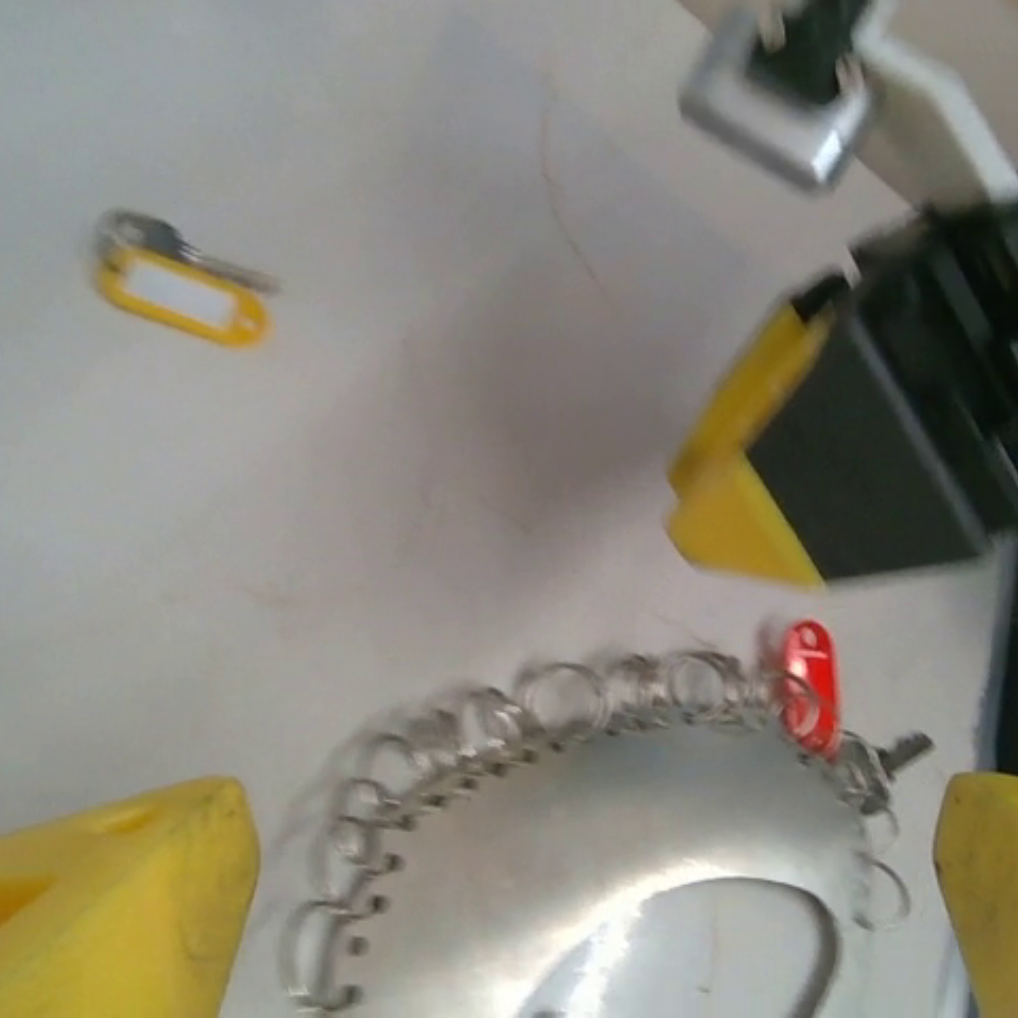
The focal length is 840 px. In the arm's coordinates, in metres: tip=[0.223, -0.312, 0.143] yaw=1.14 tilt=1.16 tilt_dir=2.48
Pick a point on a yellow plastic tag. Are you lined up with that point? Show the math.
Yellow plastic tag: at (181, 295)
Spot straight below the gripper: (325, 978)
Offset right in the picture ≈ -0.080 m
Offset up in the picture ≈ 0.176 m
Picture right, in the arm's axes = (cos(yaw), sin(yaw)) = (cos(1.14), sin(1.14)) = (0.418, 0.909)
Picture up, in the arm's axes = (-sin(yaw), cos(yaw)) = (-0.909, 0.418)
Move = offset right × picture right + offset up × picture up = -0.080 × (0.418, 0.909) + 0.176 × (-0.909, 0.418) = (-0.193, 0.001) m
New position = tip + move = (0.223, -0.312) + (-0.193, 0.001) = (0.030, -0.311) m
Distance to move = √((-0.193)² + 0.001²) = 0.193 m
Lined up (within 0.02 m)? 0.193 ≥ 0.02, so no
